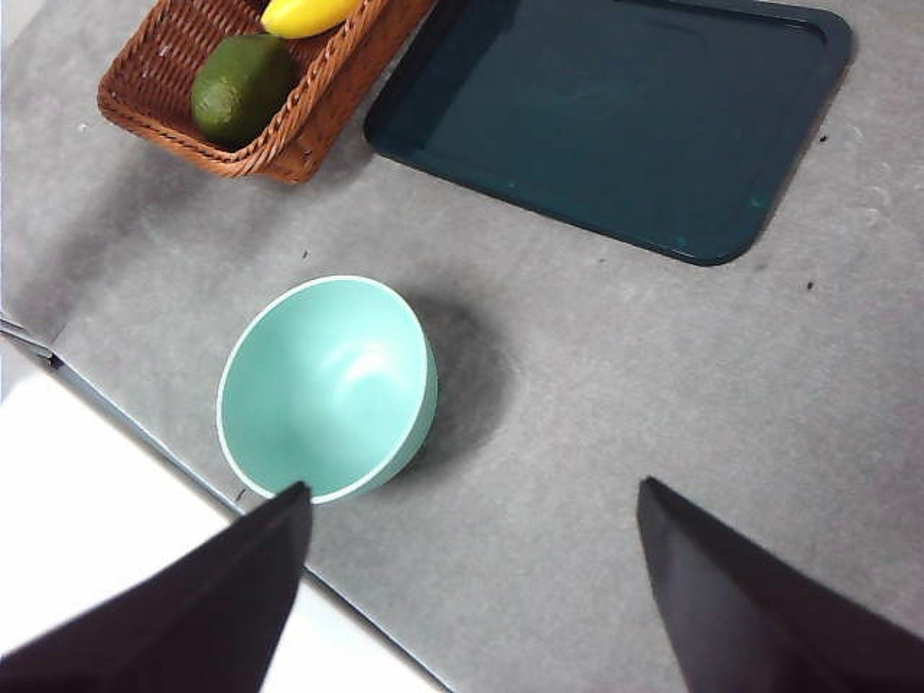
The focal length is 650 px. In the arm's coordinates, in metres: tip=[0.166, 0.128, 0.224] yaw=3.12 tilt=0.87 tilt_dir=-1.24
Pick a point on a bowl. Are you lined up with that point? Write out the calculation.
Bowl: pixel (329, 387)
Spot straight below the gripper: (640, 589)
Gap right in the picture ≈ -0.167 m
Gap up in the picture ≈ 0.112 m
Picture right, in the arm's axes = (cos(yaw), sin(yaw)) = (cos(3.12), sin(3.12)) = (-1.000, 0.022)
Picture up, in the arm's axes = (-sin(yaw), cos(yaw)) = (-0.022, -1.000)
Move = gap right · picture right + gap up · picture up = -0.167 · (-1.000, 0.022) + 0.112 · (-0.022, -1.000) = (0.165, -0.116) m
New position = tip + move = (0.166, 0.128) + (0.165, -0.116) = (0.331, 0.012) m
Length of the move = √(0.165² + (-0.116)²) = 0.202 m
Lined up (within 0.02 m)? 0.202 ≥ 0.02, so no
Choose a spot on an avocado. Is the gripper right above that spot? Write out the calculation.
Avocado: pixel (241, 85)
Spot straight below the gripper: (640, 589)
Gap right in the picture ≈ -0.224 m
Gap up in the picture ≈ 0.316 m
Picture right, in the arm's axes = (cos(yaw), sin(yaw)) = (cos(3.12), sin(3.12)) = (-1.000, 0.022)
Picture up, in the arm's axes = (-sin(yaw), cos(yaw)) = (-0.022, -1.000)
Move = gap right · picture right + gap up · picture up = -0.224 · (-1.000, 0.022) + 0.316 · (-0.022, -1.000) = (0.217, -0.321) m
New position = tip + move = (0.166, 0.128) + (0.217, -0.321) = (0.383, -0.193) m
Length of the move = √(0.217² + (-0.321)²) = 0.387 m
Lined up (within 0.02 m)? 0.387 ≥ 0.02, so no
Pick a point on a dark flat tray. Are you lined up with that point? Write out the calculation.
Dark flat tray: pixel (621, 117)
Spot straight below the gripper: (640, 589)
Gap right in the picture ≈ 0.015 m (measured parallel to the ground, though from here the point appears left of the landing spot)
Gap up in the picture ≈ 0.258 m
Picture right, in the arm's axes = (cos(yaw), sin(yaw)) = (cos(3.12), sin(3.12)) = (-1.000, 0.022)
Picture up, in the arm's axes = (-sin(yaw), cos(yaw)) = (-0.022, -1.000)
Move = gap right · picture right + gap up · picture up = 0.015 · (-1.000, 0.022) + 0.258 · (-0.022, -1.000) = (-0.021, -0.258) m
New position = tip + move = (0.166, 0.128) + (-0.021, -0.258) = (0.145, -0.130) m
Length of the move = √((-0.021)² + (-0.258)²) = 0.259 m
Lined up (within 0.02 m)? 0.259 ≥ 0.02, so no
